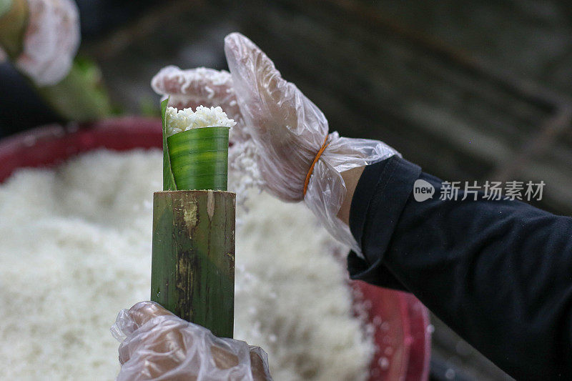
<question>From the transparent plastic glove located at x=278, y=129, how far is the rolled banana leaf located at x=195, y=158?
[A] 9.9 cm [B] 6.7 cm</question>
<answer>A</answer>
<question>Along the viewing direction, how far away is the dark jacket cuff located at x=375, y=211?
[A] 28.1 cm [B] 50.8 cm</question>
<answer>B</answer>
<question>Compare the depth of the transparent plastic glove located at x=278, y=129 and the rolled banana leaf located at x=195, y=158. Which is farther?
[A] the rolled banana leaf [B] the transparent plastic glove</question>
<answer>B</answer>
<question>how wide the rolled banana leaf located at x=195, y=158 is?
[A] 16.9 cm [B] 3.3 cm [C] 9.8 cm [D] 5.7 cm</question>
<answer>D</answer>
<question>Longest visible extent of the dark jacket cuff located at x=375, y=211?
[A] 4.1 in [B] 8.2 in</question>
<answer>A</answer>
